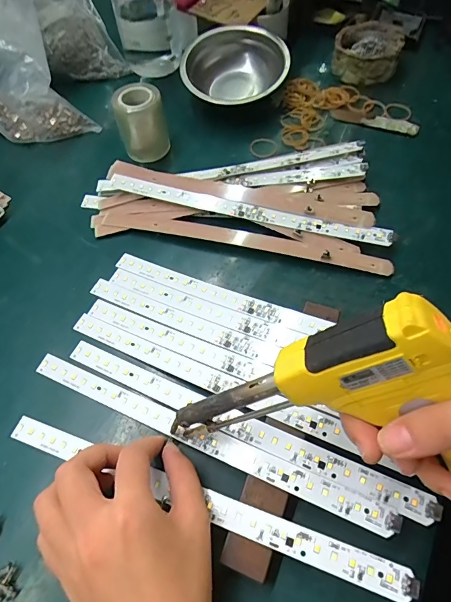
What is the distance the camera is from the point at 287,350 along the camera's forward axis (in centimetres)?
21.5

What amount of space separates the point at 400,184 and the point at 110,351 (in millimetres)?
337

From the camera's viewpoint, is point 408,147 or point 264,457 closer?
point 264,457

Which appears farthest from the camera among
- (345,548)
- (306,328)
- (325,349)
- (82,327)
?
(82,327)

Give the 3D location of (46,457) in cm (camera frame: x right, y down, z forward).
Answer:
(-13.2, 11.6, 28.9)

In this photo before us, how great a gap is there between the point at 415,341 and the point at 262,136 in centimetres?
38.0

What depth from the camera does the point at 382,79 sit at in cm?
51.8

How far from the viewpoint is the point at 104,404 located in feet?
1.004

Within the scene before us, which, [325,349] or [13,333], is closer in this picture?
[325,349]

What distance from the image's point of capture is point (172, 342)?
12.84 inches

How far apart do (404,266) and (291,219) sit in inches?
4.45

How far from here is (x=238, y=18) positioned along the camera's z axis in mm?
522

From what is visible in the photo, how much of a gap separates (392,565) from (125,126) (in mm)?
442

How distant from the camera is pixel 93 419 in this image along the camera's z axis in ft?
0.990

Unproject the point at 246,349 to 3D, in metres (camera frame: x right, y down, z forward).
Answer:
(0.017, 0.039, 0.311)

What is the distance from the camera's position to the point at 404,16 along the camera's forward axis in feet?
1.868

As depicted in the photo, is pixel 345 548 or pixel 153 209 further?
pixel 153 209

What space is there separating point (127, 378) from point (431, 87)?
61.2 cm

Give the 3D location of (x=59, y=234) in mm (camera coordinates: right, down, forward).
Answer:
(-173, -69, 406)

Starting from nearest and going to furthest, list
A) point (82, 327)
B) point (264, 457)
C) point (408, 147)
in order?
point (264, 457), point (82, 327), point (408, 147)

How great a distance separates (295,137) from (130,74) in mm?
267

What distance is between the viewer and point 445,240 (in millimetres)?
366

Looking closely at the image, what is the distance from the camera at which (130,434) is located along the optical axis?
29.6cm
